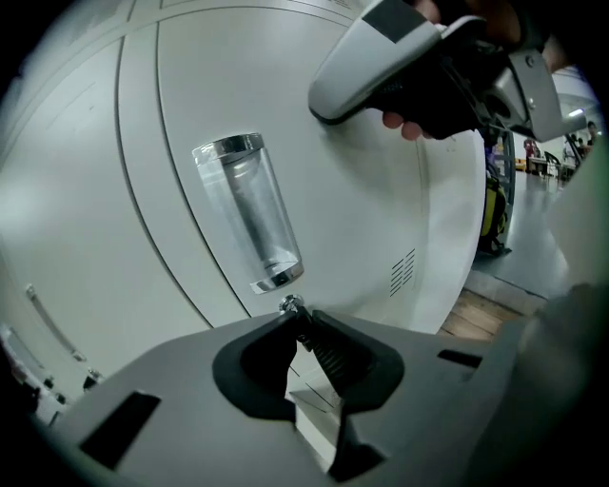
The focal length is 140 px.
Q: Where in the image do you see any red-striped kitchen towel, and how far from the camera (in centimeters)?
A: I can't spot any red-striped kitchen towel.
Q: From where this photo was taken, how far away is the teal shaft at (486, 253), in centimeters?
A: No teal shaft in view, so I can't say.
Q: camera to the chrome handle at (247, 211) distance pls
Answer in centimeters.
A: 9.5 cm.
